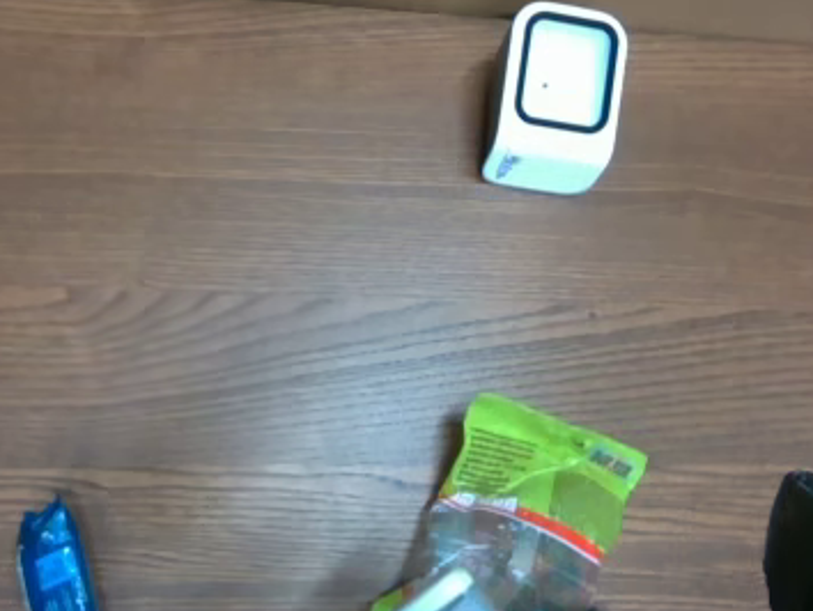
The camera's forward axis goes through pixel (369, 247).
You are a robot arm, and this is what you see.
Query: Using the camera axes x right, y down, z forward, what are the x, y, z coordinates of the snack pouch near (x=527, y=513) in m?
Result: [0.105, 0.179, 0.502]
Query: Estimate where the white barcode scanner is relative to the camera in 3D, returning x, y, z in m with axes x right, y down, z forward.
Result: [0.144, -0.147, 0.551]
